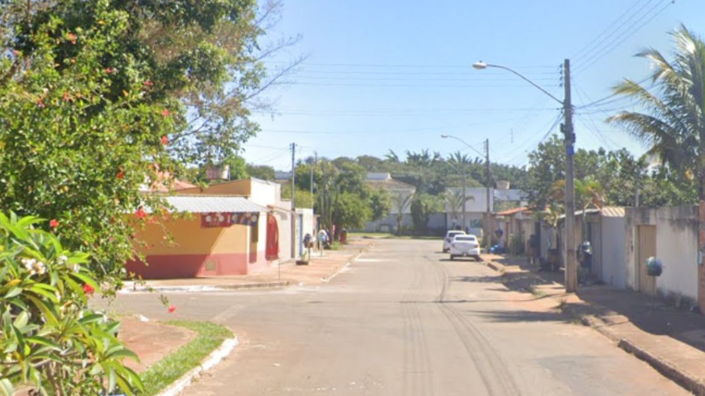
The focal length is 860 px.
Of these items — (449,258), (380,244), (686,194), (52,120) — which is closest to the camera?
(52,120)

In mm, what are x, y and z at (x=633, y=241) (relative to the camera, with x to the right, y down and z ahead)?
(8031, 1253, 24431)

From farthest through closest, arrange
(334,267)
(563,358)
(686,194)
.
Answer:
(334,267), (686,194), (563,358)

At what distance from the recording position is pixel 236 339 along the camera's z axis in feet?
50.5

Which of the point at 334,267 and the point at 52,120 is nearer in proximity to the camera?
the point at 52,120

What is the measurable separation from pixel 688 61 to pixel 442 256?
32556 mm

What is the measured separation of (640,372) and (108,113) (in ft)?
26.5

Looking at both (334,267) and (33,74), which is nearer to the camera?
(33,74)

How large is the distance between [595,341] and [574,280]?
9731 mm

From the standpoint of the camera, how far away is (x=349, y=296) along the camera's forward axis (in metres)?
24.8

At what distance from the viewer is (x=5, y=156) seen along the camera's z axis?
8.13m

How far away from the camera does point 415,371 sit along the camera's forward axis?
39.3 feet

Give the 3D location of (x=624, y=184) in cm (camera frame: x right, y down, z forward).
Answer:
(1184, -58, 3711)

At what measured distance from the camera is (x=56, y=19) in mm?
10050

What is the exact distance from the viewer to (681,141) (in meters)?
22.1

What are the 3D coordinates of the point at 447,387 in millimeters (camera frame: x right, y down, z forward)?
(1201, 2386, 10798)

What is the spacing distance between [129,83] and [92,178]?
4.37 m

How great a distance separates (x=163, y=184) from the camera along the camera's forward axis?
9825 mm

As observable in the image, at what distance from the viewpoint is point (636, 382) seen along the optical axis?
11.4m

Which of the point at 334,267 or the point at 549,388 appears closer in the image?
the point at 549,388

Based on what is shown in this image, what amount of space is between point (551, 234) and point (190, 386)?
101 feet

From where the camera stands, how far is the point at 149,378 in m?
10.7

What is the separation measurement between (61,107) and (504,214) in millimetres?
51645
